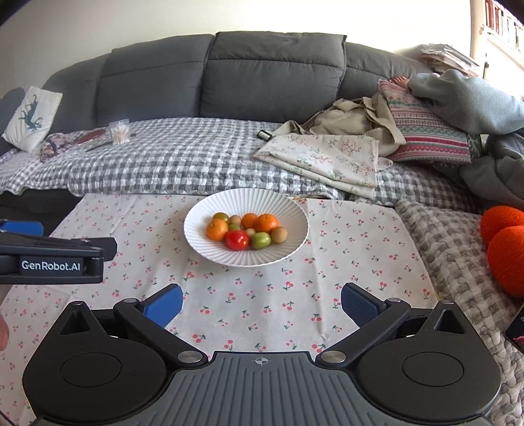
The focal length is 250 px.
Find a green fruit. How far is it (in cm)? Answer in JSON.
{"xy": [261, 240], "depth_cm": 39.3}
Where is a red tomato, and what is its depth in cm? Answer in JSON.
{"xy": [237, 239], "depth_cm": 38.6}
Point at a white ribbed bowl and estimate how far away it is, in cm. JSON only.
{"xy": [203, 213], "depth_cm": 44.6}
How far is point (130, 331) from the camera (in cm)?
7.0
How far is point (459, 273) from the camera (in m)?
0.302
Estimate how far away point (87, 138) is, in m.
0.828
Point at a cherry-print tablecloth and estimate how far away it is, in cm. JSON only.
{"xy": [344, 242], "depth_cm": 43.4}
